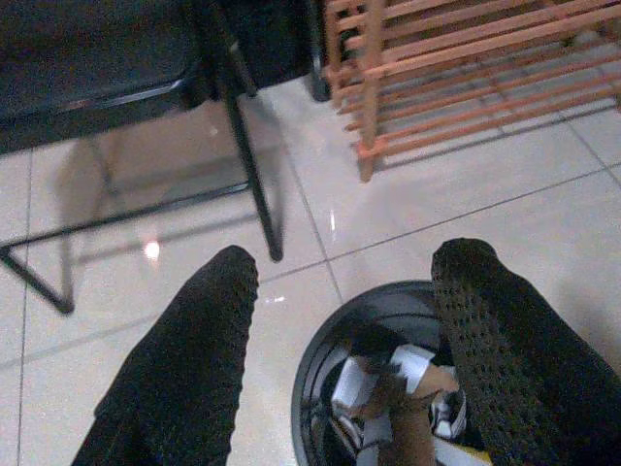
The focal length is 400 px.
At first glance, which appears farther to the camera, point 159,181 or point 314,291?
point 159,181

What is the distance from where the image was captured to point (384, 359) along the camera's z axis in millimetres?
538

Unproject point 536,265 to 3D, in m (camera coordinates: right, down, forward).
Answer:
(0.368, 0.052, 0.648)

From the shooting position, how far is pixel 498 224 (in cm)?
68.5

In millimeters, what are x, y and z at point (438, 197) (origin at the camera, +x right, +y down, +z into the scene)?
(226, -66, 716)

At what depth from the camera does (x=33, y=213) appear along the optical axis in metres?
0.78

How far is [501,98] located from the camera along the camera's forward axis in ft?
2.61

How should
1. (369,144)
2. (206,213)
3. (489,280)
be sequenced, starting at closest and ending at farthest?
(489,280) < (369,144) < (206,213)

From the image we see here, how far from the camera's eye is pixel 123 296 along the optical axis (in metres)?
0.69

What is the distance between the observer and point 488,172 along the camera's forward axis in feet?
2.40

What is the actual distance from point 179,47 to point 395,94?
51.7cm

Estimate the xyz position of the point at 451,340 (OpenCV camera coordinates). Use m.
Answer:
(0.033, 0.026, 0.094)

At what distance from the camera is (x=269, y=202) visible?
29.25 inches

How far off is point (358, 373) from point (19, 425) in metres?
0.54

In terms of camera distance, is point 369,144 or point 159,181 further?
point 159,181

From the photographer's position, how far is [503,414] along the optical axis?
2.72 inches

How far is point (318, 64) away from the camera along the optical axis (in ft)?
2.49

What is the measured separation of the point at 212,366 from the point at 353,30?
0.72 meters

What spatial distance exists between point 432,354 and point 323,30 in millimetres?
570

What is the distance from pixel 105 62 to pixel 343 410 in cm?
49.4

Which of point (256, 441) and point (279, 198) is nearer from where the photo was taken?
point (256, 441)

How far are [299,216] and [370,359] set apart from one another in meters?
0.30

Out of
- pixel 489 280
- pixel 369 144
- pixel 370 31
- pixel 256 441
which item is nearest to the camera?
pixel 489 280
